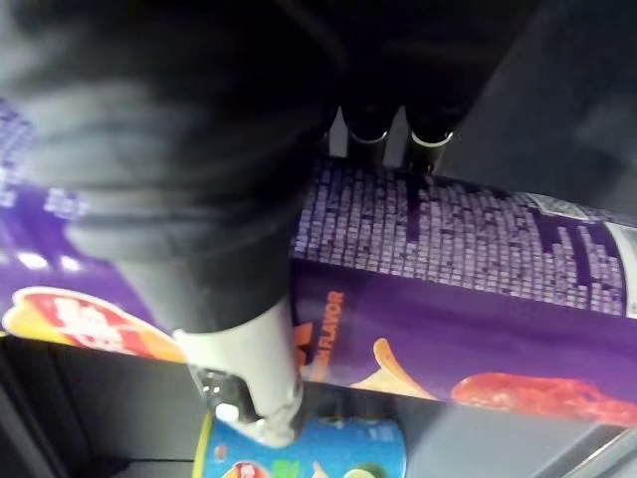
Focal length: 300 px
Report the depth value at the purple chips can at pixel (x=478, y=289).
about 81 millimeters
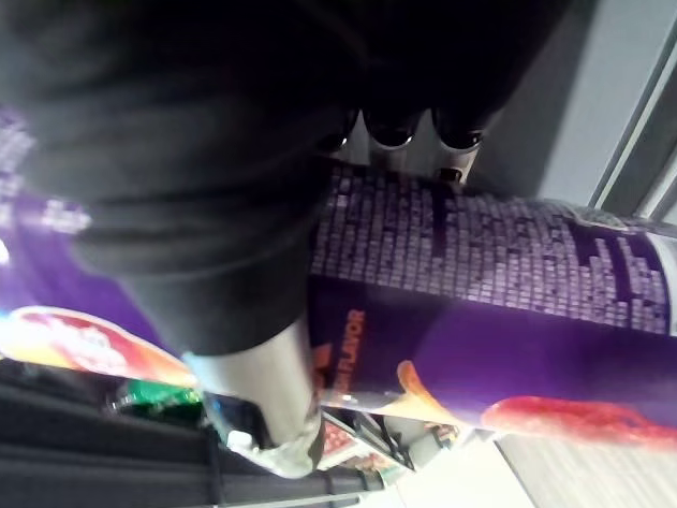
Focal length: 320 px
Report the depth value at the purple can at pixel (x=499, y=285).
about 83 millimeters
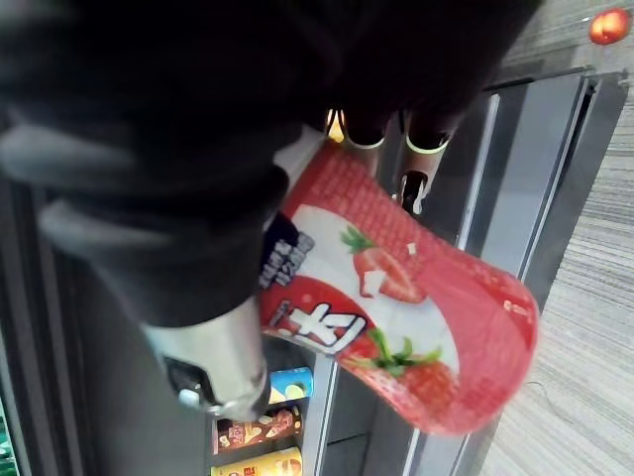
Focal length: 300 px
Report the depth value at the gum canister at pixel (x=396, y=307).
about 86 millimeters
